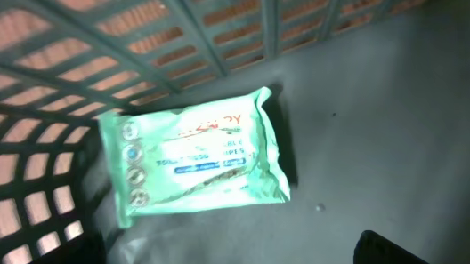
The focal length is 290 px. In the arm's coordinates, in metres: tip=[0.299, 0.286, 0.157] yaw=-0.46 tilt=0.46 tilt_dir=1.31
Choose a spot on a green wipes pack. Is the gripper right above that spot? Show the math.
Green wipes pack: pixel (191, 156)
Going straight down, the gripper lands at: (241, 194)
Offset right in the picture ≈ -0.034 m
Offset up in the picture ≈ 0.026 m
Picture right, in the arm's axes = (cos(yaw), sin(yaw)) = (cos(-0.46), sin(-0.46)) = (0.896, -0.444)
Picture up, in the arm's axes = (-sin(yaw), cos(yaw)) = (0.444, 0.896)
Move = offset right * picture right + offset up * picture up = -0.034 * (0.896, -0.444) + 0.026 * (0.444, 0.896) = (-0.019, 0.038) m
Target = tip + move = (0.299, 0.286) + (-0.019, 0.038) = (0.280, 0.324) m
Distance to move = sqrt((-0.019)^2 + 0.038^2) = 0.042 m
Lined up (within 0.02 m)? 0.042 >= 0.02, so no
